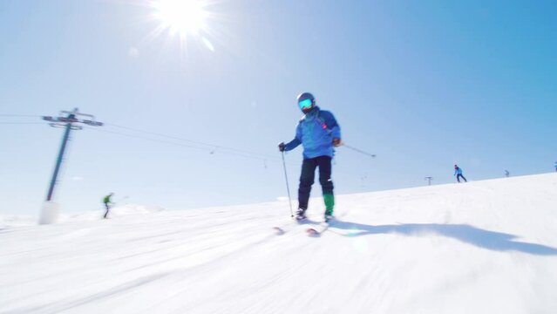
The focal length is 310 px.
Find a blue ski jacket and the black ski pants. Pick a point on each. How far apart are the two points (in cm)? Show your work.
Blue ski jacket: at (315, 133), depth ≈ 451.5 cm
Black ski pants: at (310, 178), depth ≈ 441.1 cm
Offset across the image ≈ 65.3 cm
Depth offset = 451.5 − 441.1 = 10.4 cm
Straight-line distance = √(offset across the image² + depth offset²) = √(65.3² + 10.4²) = 66.1 cm
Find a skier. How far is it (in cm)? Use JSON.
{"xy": [315, 152], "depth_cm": 445.8}
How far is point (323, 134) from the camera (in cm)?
447.4
